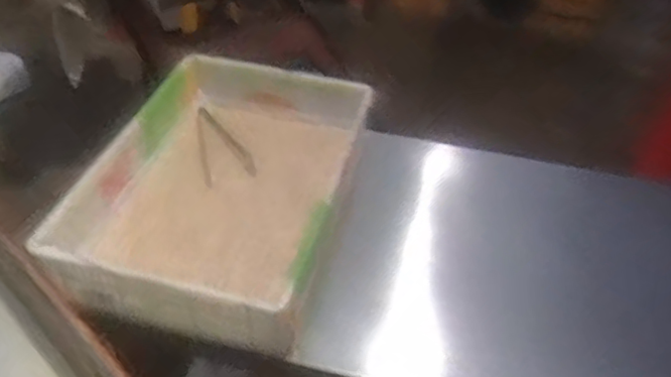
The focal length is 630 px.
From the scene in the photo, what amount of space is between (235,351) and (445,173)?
620 mm

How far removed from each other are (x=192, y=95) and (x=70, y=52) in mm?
957

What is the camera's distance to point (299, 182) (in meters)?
1.268

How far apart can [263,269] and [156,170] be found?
315 millimetres

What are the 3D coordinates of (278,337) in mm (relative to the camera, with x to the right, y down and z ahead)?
(-86, 224, 956)

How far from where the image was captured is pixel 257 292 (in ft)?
3.408

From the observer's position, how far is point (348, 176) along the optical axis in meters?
1.163

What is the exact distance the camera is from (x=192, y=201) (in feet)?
3.899

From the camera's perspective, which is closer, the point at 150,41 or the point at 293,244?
the point at 293,244

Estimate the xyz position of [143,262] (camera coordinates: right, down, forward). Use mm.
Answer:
(-325, 125, 1073)

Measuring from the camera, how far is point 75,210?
1092 mm

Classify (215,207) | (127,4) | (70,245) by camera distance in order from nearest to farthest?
(70,245), (215,207), (127,4)

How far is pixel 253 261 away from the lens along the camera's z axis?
3.611 ft

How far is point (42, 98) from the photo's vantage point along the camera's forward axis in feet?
8.321

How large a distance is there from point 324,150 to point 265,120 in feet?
0.496

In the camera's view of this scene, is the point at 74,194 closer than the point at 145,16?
Yes

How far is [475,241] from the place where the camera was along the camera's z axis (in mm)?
1306

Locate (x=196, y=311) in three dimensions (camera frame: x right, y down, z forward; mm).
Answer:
(-213, 190, 974)

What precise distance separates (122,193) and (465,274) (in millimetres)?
684

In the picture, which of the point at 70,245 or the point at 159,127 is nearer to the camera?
the point at 70,245

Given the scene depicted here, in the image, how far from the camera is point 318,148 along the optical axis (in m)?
1.378

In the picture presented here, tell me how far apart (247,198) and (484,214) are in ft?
1.663

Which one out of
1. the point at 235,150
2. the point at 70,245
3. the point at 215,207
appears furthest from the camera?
the point at 235,150
